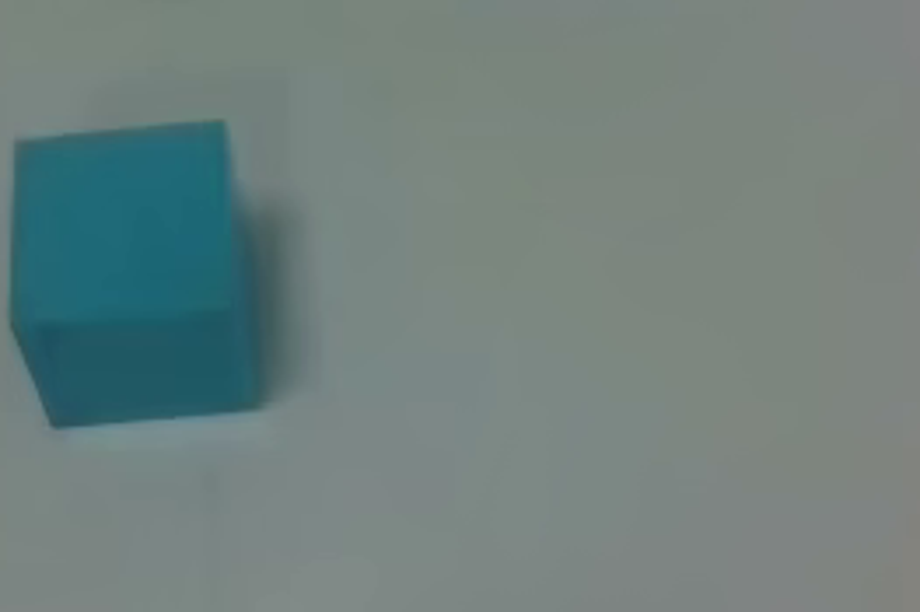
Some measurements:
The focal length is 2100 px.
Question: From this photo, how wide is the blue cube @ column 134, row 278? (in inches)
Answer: 1.7in.

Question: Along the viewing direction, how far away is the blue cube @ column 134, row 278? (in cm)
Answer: 36.9cm.

